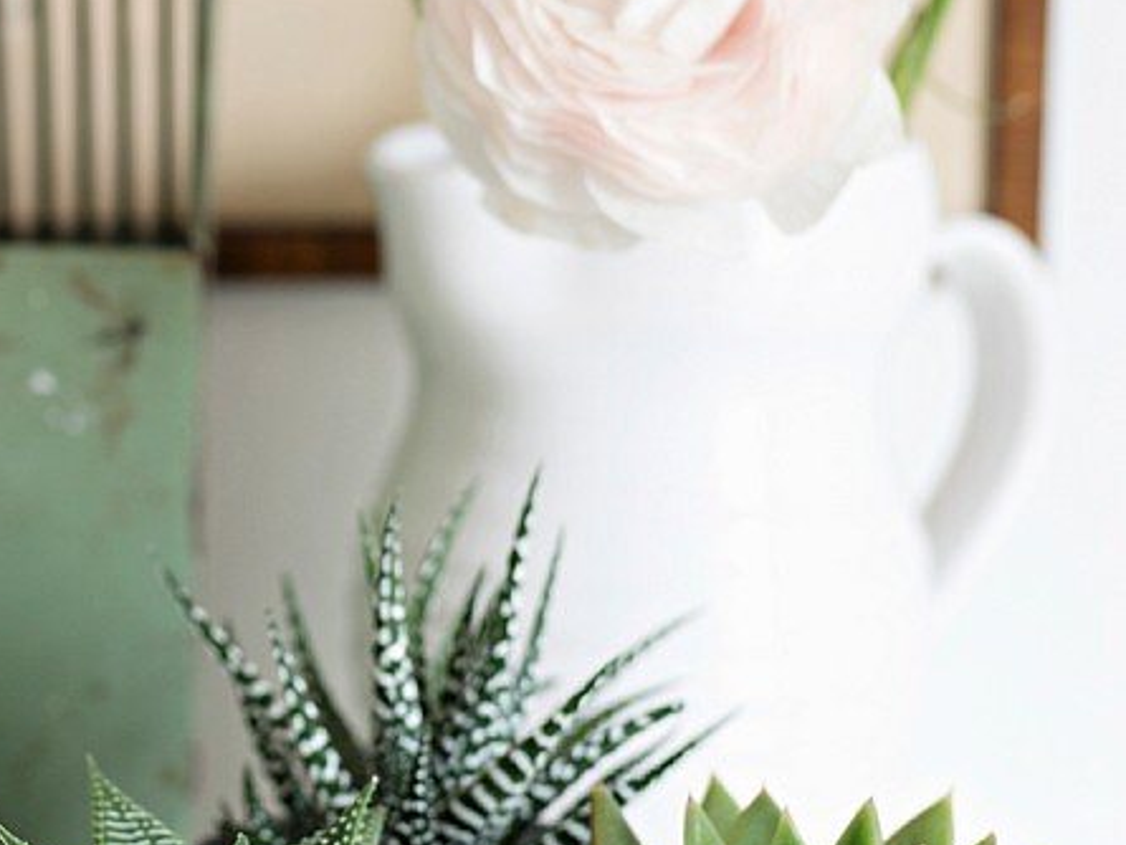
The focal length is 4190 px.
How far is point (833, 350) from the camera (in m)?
0.852
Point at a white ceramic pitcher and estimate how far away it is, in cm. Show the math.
Location: (727, 441)
Opposite edges: (380, 236), (955, 580)
Size in pixels = sqrt((955 - 380)^2 + (580 - 236)^2) = 670 px
Actual size: about 13.6 cm
Depth = focal length * actual size / size in pixels = 4190 * 13.6 / 670 = 85.1 cm
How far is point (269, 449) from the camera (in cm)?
102.4
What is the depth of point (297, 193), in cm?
100.4
